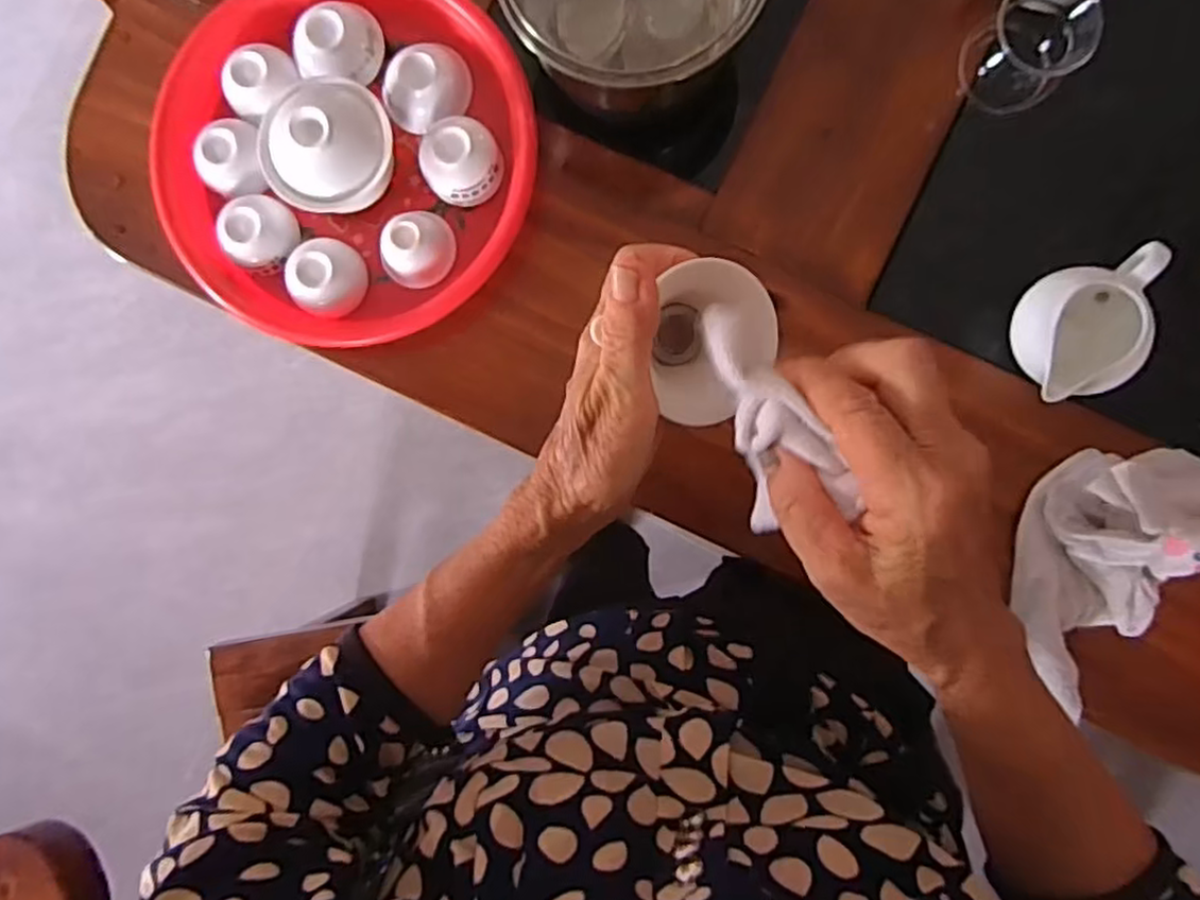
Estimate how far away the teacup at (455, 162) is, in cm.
50.2
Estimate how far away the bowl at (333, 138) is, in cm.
48.8
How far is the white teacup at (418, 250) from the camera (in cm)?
50.6
